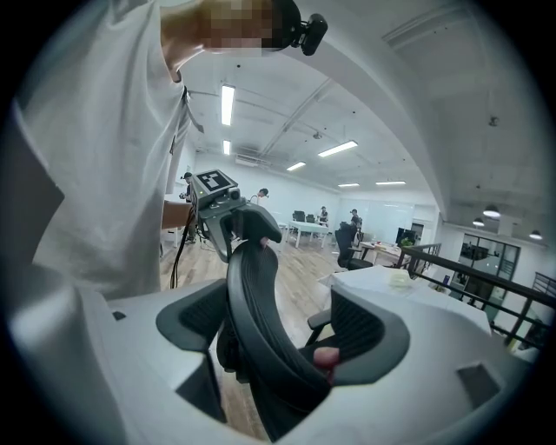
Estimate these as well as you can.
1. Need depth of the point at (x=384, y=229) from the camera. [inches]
Approximately 188.8 inches.
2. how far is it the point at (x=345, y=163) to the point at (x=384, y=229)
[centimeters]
Approximately 334.8 centimeters.
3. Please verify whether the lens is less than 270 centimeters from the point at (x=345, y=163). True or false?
False.
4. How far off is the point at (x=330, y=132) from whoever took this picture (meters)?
Approximately 3.248 meters.
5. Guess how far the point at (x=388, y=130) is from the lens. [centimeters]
Approximately 233.8 centimeters.
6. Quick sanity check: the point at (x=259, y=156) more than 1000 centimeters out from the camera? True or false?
False.
